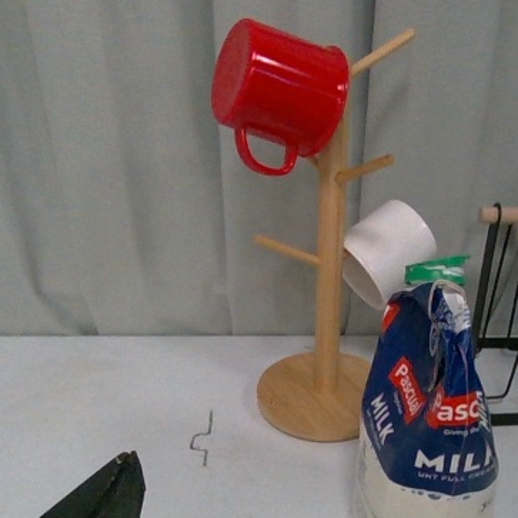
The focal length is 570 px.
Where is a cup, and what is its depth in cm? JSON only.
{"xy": [280, 86], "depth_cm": 35.0}
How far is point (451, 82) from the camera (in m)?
0.463
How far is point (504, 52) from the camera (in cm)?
46.6
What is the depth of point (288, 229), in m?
0.538
